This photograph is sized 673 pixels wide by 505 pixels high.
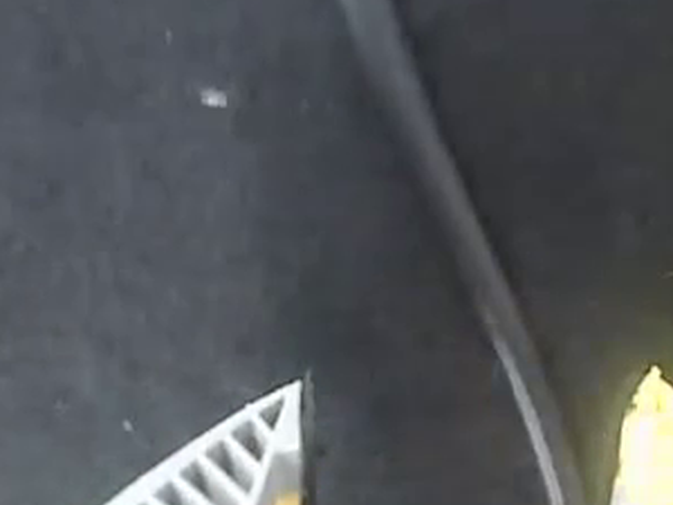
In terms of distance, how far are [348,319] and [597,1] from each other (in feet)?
0.166

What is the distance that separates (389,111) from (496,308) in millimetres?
29

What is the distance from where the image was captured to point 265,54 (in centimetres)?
12.4

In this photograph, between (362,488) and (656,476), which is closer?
(656,476)

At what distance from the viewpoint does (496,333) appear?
13.3cm

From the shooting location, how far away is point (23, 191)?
128mm

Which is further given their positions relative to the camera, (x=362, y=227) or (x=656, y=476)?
(x=362, y=227)

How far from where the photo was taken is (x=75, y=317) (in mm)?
132

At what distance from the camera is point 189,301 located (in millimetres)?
132

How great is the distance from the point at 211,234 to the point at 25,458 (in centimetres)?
3.9

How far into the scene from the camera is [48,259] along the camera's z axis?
0.130 metres

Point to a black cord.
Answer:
[398, 108]

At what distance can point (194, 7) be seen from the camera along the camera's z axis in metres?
0.123

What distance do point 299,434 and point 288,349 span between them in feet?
0.067

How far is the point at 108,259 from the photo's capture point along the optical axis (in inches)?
5.12

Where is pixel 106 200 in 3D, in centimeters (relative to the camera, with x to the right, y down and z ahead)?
(-2.8, -0.6, 12.8)

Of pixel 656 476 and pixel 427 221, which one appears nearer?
pixel 656 476

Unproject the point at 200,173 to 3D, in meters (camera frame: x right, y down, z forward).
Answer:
(-0.017, -0.010, 0.128)
